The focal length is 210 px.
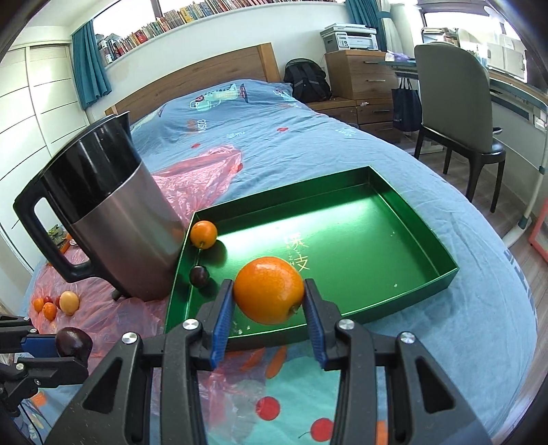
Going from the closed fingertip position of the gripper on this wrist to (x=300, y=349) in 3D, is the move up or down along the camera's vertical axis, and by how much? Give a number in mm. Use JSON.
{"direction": "down", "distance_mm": 72}

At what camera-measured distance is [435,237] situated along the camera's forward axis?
172 millimetres

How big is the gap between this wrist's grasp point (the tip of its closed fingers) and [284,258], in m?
0.12

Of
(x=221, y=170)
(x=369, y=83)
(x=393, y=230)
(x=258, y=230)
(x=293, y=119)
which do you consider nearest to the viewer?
(x=393, y=230)

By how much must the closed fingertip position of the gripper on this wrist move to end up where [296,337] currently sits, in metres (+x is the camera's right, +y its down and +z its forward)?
(0.024, 0.057, 0.036)

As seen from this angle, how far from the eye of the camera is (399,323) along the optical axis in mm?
153

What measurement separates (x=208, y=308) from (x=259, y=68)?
1.82m

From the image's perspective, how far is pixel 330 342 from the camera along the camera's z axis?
0.07 m

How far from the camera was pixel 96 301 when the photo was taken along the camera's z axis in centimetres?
26.4

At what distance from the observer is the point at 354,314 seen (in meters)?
0.15

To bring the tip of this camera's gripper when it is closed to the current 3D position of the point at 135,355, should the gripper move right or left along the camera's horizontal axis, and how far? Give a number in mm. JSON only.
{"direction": "left", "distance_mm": 49}

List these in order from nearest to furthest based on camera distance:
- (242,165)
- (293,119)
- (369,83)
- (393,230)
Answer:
(393,230) → (242,165) → (293,119) → (369,83)

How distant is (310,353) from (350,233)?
0.502 feet

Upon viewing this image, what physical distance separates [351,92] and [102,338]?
1.82 meters

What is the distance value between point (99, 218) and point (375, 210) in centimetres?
34.4

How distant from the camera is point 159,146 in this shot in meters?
0.98

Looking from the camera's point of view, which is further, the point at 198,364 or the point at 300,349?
the point at 300,349

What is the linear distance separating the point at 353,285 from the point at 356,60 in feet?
5.46

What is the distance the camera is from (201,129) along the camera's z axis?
1.03 metres

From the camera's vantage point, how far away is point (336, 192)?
0.32 m

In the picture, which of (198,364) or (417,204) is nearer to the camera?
(198,364)

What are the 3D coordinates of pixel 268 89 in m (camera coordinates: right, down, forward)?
(0.002, -0.915, 1.161)

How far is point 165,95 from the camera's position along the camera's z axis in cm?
134.2

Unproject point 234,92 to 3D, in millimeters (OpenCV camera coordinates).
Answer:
(-211, -863, 1113)

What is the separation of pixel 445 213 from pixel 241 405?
1.083 ft

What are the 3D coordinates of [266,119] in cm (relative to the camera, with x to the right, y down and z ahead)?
(-0.6, -50.5, 87.1)

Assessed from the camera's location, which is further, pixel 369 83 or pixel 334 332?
pixel 369 83
